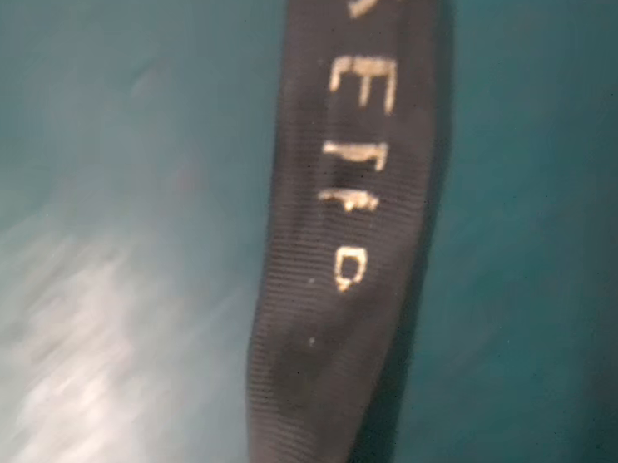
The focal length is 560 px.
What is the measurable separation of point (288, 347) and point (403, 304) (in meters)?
0.02

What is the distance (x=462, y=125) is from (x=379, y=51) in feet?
0.06

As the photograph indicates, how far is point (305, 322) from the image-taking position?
9.5 centimetres

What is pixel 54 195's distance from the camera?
3.99 inches

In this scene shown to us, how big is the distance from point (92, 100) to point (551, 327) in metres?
0.09

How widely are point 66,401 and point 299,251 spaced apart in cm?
5.0

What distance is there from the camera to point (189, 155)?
0.10 m

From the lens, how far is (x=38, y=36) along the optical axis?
0.10 metres

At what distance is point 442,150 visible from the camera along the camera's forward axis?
0.10 metres

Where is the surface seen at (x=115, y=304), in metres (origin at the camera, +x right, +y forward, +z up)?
(-0.035, 0.099, -0.013)

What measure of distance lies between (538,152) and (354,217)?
0.03m

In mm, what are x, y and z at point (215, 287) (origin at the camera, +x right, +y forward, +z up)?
(-17, 99, -10)

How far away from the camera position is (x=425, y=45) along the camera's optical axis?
0.331 ft

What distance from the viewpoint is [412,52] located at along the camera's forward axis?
0.10 m

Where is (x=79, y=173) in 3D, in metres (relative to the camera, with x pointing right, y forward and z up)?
(-0.042, 0.102, 0.010)

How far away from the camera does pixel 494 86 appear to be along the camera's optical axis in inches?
4.05

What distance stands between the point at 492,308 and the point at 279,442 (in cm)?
4.2

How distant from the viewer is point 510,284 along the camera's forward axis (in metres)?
0.10
